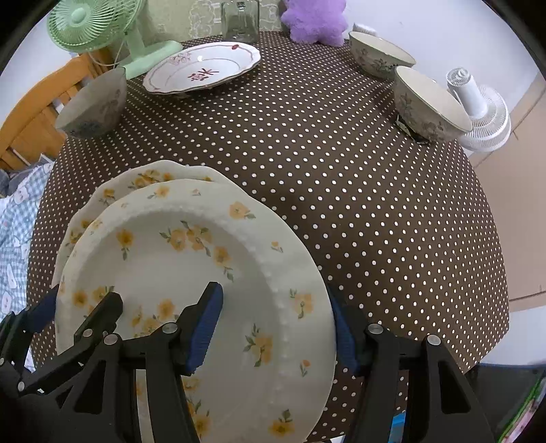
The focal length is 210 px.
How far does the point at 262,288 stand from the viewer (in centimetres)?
10.8

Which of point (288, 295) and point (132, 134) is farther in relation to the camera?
point (132, 134)

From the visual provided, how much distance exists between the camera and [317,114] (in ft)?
0.703

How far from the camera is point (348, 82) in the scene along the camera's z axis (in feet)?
0.816

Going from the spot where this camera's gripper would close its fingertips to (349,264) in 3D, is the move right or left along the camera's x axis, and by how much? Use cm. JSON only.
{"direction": "right", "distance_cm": 6.2}

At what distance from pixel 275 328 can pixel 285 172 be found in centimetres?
13.4

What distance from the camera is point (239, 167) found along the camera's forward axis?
7.29 inches

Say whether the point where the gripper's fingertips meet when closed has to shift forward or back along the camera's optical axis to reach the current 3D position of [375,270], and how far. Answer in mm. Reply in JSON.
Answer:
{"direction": "forward", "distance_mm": 29}

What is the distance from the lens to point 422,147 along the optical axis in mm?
212

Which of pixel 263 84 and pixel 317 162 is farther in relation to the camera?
pixel 263 84

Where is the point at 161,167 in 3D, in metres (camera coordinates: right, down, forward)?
(-0.087, -0.052, 0.144)

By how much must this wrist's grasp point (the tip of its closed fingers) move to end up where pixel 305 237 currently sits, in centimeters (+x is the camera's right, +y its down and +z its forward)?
(2.6, -3.3, 3.7)

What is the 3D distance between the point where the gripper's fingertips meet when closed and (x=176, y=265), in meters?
0.068

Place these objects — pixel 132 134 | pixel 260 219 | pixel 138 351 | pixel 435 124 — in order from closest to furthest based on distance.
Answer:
pixel 138 351
pixel 260 219
pixel 435 124
pixel 132 134

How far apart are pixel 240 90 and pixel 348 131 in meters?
0.148

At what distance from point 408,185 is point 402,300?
120 mm

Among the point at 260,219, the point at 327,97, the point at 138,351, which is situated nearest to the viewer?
the point at 138,351

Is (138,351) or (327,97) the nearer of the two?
(138,351)

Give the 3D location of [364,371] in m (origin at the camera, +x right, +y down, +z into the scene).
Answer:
(0.035, 0.053, 0.062)

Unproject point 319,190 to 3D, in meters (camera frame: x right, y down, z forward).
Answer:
(0.042, -0.038, 0.180)

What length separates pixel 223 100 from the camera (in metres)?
0.221

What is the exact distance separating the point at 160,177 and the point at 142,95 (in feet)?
0.743

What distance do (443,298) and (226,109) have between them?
31.6 cm

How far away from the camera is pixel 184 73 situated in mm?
239

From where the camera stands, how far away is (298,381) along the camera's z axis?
0.274 ft

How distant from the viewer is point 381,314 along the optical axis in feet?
0.482

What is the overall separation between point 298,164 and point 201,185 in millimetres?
97
